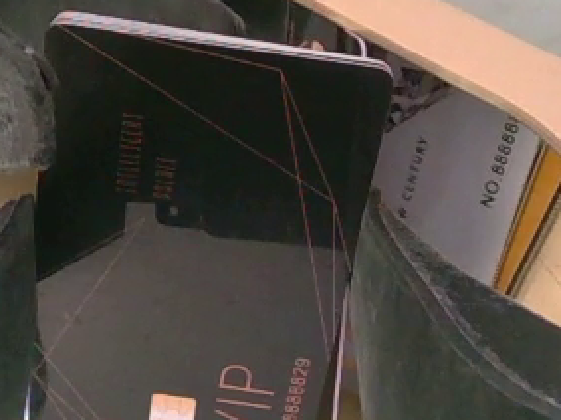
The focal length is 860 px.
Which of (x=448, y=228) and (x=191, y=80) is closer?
(x=191, y=80)

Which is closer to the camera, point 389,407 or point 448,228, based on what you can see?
point 389,407

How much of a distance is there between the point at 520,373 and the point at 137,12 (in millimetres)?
98

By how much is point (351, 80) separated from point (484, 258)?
0.061m

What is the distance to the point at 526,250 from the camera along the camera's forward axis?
177 millimetres

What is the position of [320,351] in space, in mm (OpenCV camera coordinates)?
(7, 25, 157)

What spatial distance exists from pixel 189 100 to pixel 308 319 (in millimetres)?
47

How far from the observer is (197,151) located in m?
0.137

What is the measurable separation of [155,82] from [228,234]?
0.030m

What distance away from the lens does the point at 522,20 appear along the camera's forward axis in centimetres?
17.2

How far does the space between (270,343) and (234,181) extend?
0.034 metres

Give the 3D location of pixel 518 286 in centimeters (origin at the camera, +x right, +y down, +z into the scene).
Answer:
(4.8, 1.5, 18.3)

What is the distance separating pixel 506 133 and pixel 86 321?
0.281 feet

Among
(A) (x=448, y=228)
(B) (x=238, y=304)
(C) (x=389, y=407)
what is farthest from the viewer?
(A) (x=448, y=228)

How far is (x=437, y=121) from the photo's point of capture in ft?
0.565

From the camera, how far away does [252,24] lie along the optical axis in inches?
7.32

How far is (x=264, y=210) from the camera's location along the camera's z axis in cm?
14.3

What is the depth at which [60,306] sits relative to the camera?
0.152 meters

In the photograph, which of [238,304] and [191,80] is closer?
[191,80]

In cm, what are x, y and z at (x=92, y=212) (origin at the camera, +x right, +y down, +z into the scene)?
(-3.2, 0.0, 14.3)

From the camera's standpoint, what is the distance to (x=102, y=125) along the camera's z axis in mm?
134

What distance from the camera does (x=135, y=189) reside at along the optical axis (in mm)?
141

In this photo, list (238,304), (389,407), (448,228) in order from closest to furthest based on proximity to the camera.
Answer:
(389,407) → (238,304) → (448,228)
